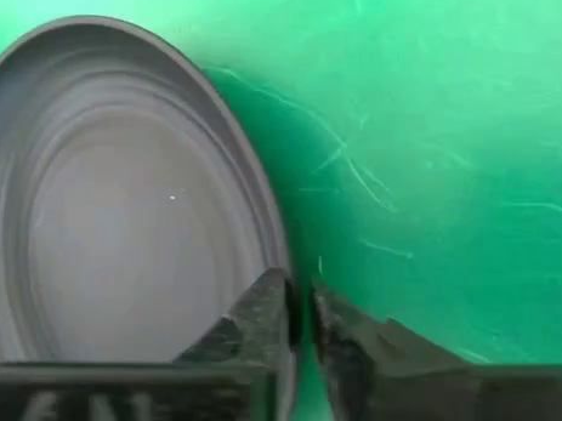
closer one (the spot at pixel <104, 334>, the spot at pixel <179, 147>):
The spot at pixel <179, 147>
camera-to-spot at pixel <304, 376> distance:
5 in
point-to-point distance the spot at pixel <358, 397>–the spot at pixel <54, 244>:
7 in
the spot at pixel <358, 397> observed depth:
3 in
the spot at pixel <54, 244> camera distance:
7 in
